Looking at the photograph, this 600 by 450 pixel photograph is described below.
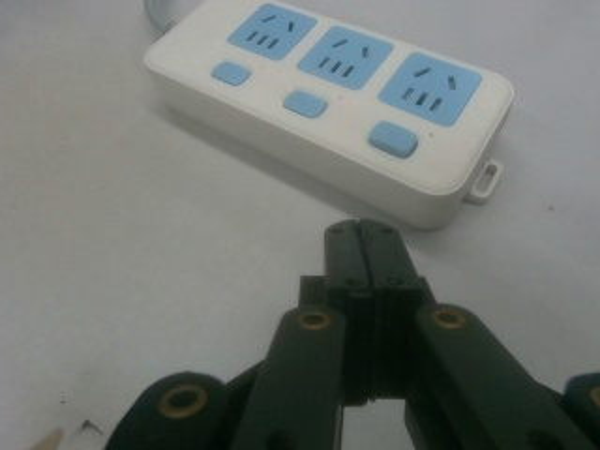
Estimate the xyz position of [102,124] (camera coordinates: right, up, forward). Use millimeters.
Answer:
(-107, 54, 226)

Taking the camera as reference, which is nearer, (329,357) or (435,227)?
(329,357)

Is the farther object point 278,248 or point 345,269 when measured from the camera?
point 278,248

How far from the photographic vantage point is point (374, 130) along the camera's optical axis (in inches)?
6.28

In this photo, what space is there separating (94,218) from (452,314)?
17.7cm

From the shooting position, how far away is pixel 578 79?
19.8cm

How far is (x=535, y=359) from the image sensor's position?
0.14 meters

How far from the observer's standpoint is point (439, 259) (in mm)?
164

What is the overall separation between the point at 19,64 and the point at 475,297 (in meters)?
0.29

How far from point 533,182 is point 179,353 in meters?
0.17

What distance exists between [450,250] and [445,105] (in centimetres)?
5.9

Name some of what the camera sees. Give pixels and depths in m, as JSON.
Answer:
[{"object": "power strip", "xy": [338, 104], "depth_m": 0.171}]

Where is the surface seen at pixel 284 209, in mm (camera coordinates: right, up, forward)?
(-7, 7, 185)

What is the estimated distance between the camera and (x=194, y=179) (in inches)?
7.87

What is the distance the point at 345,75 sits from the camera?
17.9cm

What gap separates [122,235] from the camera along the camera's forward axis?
190 mm

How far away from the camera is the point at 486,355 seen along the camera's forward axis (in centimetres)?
6.1

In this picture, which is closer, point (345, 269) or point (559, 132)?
point (345, 269)
